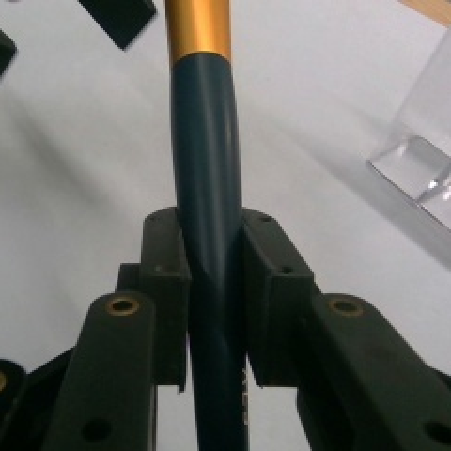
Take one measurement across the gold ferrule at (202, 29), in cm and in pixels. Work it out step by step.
True span ≈ 1.4 cm
Edges: (169, 32), (229, 27)
Apparent span = √((229 - 169)² + (32 - 27)²) = 60 px
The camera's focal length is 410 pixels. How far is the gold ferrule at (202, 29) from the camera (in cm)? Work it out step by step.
Distance = focal length · true span / apparent span = 410 · 1.4 / 60 = 9.6 cm
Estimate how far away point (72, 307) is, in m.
0.21
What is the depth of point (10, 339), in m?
0.20
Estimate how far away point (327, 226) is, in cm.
24.5
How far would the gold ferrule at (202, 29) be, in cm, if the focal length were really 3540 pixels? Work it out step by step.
Distance = focal length · true span / apparent span = 3540 · 1.4 / 60 = 82.6 cm
